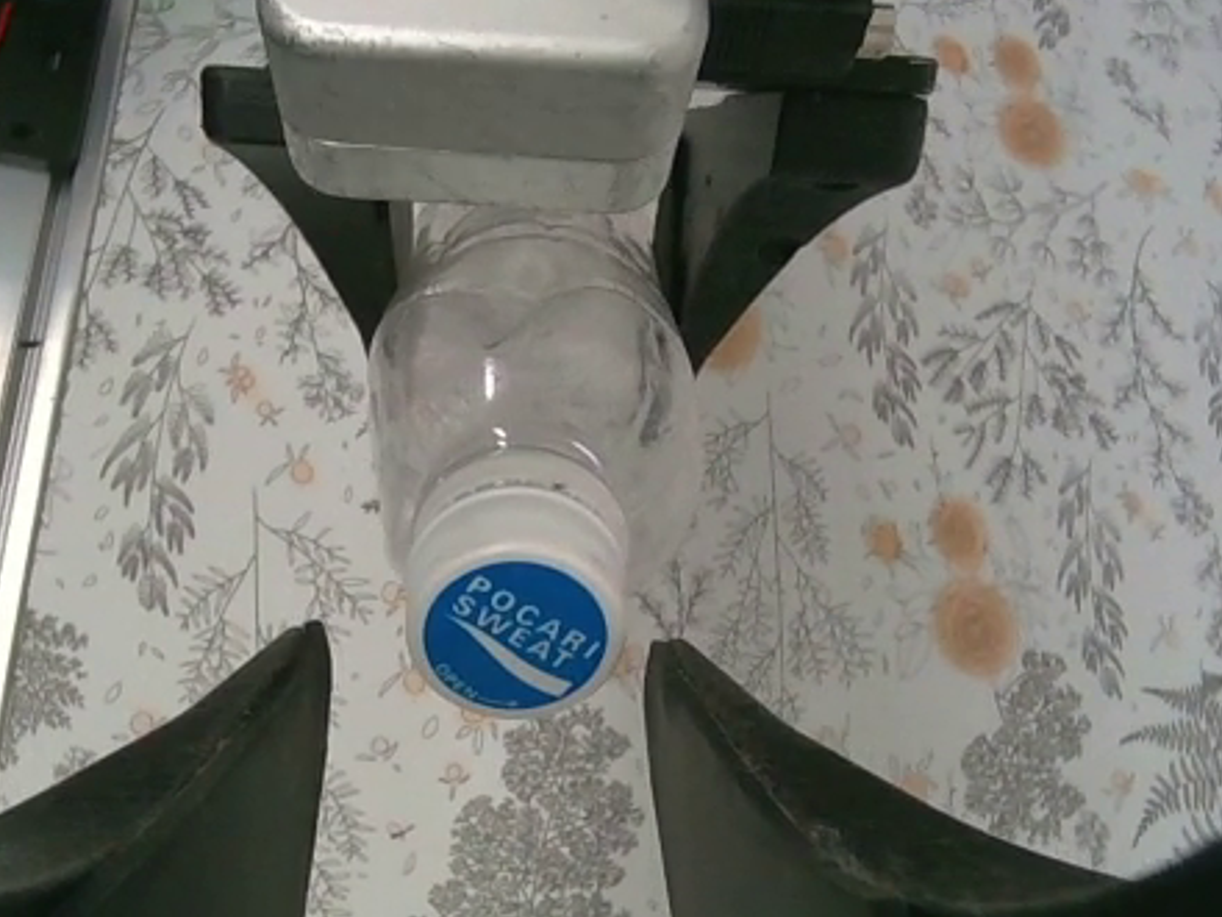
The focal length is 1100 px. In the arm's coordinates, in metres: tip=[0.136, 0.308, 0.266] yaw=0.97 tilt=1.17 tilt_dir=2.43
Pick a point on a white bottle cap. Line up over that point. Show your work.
White bottle cap: pixel (523, 540)
Going straight down, the gripper lands at: (487, 661)
Offset right in the image: about 0.003 m
Offset up in the image: about 0.014 m
Image right, in the arm's axes = (cos(yaw), sin(yaw)) = (cos(0.97), sin(0.97)) = (0.565, 0.825)
Image up, in the arm's axes = (-sin(yaw), cos(yaw)) = (-0.825, 0.565)
Move = offset right * image right + offset up * image up = 0.003 * (0.565, 0.825) + 0.014 * (-0.825, 0.565) = (-0.010, 0.010) m
Target = tip + move = (0.136, 0.308) + (-0.010, 0.010) = (0.126, 0.318) m
Length of the move = sqrt((-0.010)^2 + 0.010^2) = 0.014 m
Lined up before moving (within 0.02 m)? 0.014 < 0.02, so yes
